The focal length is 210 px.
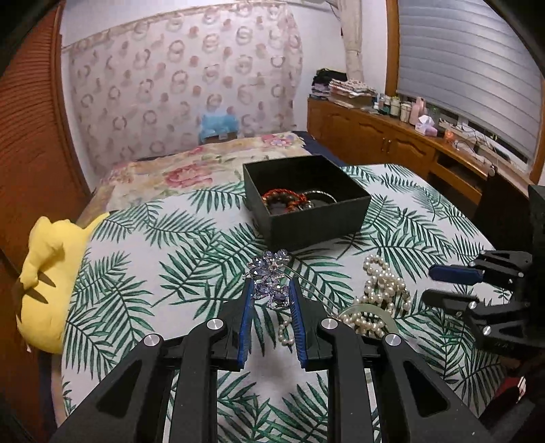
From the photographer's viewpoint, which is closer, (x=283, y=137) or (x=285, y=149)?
(x=285, y=149)

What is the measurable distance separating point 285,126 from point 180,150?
112.9 centimetres

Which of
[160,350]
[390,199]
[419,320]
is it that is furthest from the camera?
[390,199]

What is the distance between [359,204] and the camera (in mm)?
227

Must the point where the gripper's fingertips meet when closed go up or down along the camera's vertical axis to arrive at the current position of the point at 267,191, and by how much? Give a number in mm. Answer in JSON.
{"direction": "up", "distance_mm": 97}

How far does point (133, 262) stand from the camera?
22.4 cm

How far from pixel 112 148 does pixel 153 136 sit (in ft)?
1.526

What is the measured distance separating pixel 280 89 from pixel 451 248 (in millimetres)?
2142

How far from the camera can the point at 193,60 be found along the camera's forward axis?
1.336 m

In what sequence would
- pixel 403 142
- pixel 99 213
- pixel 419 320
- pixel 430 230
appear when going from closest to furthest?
pixel 419 320 < pixel 430 230 < pixel 99 213 < pixel 403 142

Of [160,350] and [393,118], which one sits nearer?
[160,350]

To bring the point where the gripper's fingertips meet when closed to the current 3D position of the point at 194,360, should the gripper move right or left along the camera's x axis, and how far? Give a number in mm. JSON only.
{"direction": "left", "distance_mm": 26}

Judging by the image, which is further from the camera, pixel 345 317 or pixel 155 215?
pixel 155 215

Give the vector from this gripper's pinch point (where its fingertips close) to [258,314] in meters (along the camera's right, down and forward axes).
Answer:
(-0.013, 0.042, 0.054)

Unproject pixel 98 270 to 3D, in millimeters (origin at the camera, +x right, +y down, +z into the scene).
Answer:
(-238, 52, 210)

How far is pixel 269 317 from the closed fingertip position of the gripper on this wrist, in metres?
0.068

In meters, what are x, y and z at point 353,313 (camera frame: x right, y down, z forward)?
(0.075, 0.076, 0.174)

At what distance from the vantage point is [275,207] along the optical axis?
300 millimetres

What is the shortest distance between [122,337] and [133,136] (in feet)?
6.873

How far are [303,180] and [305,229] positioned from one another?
0.128m

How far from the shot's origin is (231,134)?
177.4 cm

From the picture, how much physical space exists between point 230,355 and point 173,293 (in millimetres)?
158

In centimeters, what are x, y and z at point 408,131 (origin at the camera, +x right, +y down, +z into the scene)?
(89.2, -65.8, 104.6)

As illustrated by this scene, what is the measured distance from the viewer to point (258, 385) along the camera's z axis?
0.135m

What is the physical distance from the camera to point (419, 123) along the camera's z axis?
3.254 ft

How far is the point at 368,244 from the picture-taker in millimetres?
249

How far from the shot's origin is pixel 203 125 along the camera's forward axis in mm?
1776
